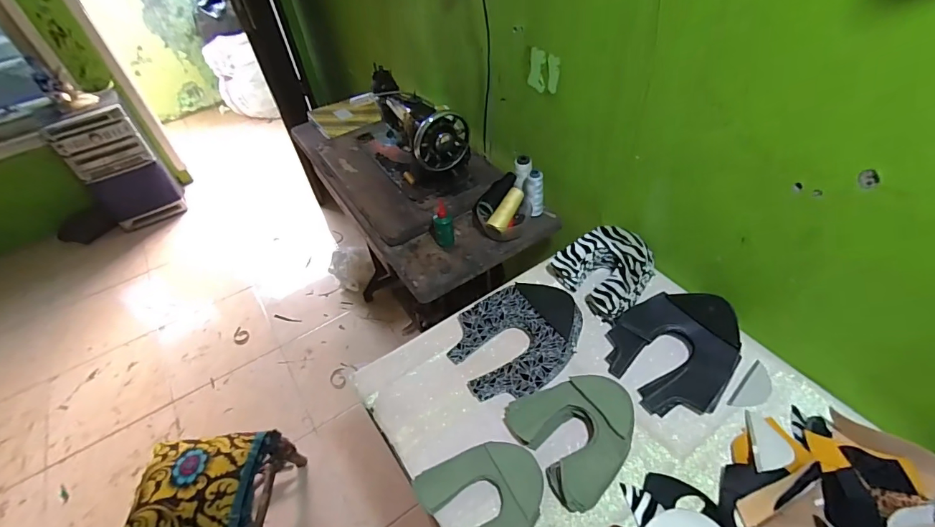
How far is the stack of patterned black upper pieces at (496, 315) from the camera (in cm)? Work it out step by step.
Edge pixels: (447, 352), (574, 352)
True size: about 22.7 cm
Size in pixels = 574 - 447 = 127 px
Focal length: about 430 px
Distance = focal length * true size / size in pixels = 430 * 22.7 / 127 = 76.9 cm
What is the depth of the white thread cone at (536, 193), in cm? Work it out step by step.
Edge pixels: (533, 169), (535, 217)
True size: about 11.2 cm
Size in pixels = sqrt((535 - 533)^2 + (217 - 169)^2) = 48 px
Distance = focal length * true size / size in pixels = 430 * 11.2 / 48 = 100.3 cm
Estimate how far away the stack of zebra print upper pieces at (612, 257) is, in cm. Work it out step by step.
Edge pixels: (573, 240), (636, 303)
True size: about 17.5 cm
Size in pixels = sqrt((636 - 573)^2 + (303 - 240)^2) = 89 px
Distance = focal length * true size / size in pixels = 430 * 17.5 / 89 = 84.6 cm
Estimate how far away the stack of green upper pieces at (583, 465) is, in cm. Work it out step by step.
Edge pixels: (516, 399), (593, 507)
True size: about 20.3 cm
Size in pixels = sqrt((593 - 516)^2 + (507 - 399)^2) = 133 px
Distance = focal length * true size / size in pixels = 430 * 20.3 / 133 = 65.6 cm
